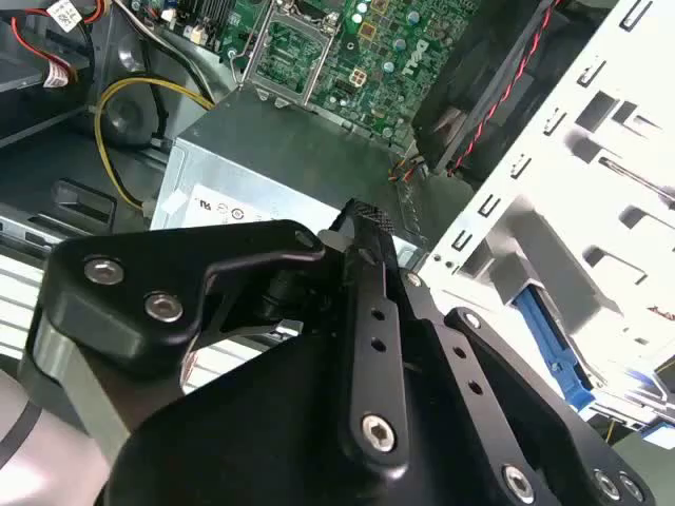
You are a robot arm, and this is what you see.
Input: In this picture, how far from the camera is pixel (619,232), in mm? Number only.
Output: 380
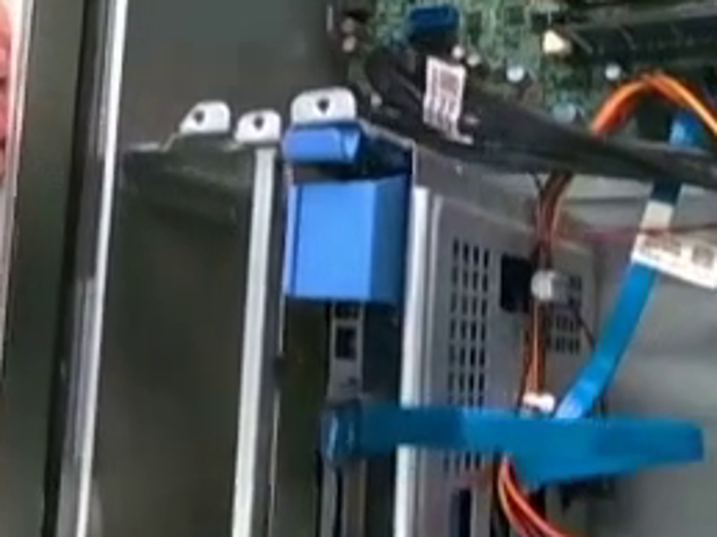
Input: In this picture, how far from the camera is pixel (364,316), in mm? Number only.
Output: 252
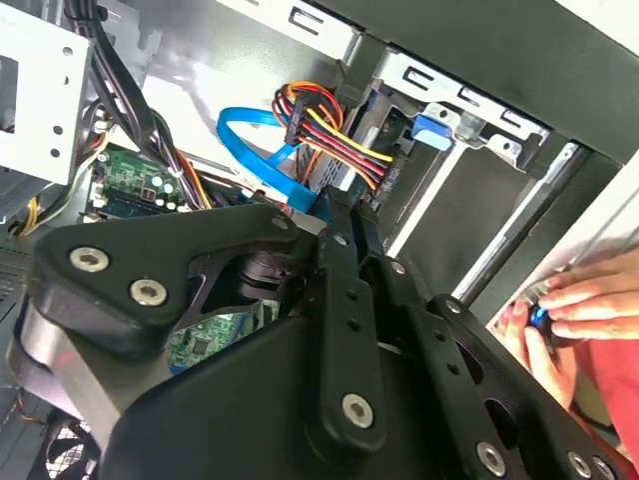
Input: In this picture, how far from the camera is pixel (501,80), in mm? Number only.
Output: 149
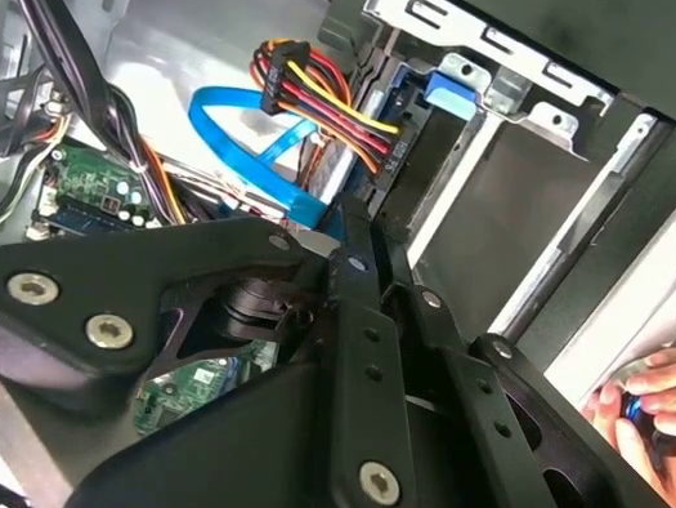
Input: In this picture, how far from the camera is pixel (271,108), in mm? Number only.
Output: 181
